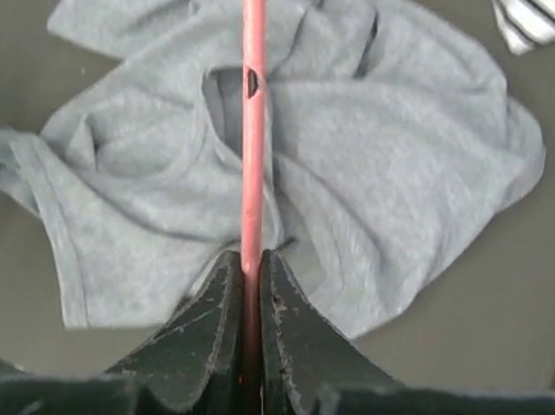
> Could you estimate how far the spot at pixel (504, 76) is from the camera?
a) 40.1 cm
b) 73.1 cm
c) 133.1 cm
a
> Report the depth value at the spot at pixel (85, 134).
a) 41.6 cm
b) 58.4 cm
a
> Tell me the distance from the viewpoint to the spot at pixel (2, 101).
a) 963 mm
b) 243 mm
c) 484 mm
c
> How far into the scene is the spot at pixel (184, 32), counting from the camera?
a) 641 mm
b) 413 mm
b
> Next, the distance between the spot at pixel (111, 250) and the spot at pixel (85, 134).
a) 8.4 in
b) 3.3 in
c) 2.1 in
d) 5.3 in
b
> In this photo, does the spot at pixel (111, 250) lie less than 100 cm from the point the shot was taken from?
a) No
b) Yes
b
